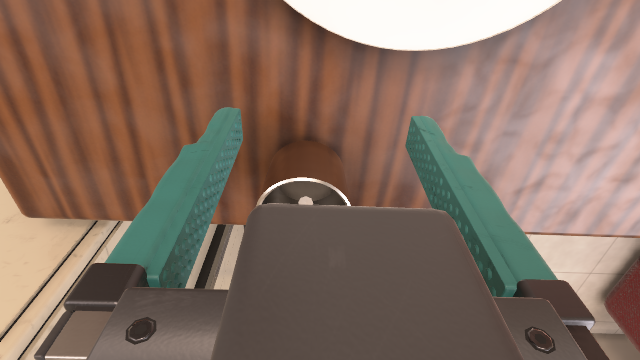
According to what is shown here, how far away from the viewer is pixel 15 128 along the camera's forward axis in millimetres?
266

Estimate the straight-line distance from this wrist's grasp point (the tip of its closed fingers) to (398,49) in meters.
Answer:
0.09

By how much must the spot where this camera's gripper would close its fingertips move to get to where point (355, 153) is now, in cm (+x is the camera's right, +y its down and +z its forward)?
(2.6, 0.4, 11.1)

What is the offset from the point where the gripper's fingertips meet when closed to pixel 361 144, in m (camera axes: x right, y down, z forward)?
(0.031, -0.003, 0.107)

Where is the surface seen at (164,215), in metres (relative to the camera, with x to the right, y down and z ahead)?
(-0.043, 0.010, 0.094)

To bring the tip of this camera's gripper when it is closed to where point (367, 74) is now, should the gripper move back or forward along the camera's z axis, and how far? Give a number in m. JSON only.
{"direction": "forward", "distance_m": 0.075}

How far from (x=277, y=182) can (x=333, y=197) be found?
0.250 feet

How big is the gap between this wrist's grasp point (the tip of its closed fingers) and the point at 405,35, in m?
0.09

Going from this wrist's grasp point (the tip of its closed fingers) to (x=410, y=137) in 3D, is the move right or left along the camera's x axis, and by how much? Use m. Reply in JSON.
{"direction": "right", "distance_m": 0.040}

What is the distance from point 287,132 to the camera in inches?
10.53

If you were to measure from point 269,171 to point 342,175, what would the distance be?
0.178 feet

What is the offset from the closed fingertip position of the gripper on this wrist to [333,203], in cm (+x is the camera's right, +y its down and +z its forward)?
(0.8, 4.5, 11.4)

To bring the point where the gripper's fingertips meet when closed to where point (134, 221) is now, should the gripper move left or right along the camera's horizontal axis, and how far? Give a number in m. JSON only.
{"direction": "left", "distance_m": 0.053}

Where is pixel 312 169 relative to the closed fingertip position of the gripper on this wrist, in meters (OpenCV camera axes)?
(-0.008, 0.019, 0.063)

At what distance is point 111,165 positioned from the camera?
285mm

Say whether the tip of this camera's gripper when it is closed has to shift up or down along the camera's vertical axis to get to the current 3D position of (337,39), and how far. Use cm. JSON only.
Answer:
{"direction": "up", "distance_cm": 6.9}

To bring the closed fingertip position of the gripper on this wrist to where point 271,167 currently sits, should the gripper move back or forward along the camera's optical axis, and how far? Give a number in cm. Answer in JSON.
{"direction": "forward", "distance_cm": 8.8}

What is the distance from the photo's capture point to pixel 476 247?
0.10 metres

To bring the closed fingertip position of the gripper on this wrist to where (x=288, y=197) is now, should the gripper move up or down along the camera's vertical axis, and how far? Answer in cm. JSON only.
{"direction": "down", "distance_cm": 4.1}

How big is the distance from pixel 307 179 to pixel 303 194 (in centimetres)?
7.7
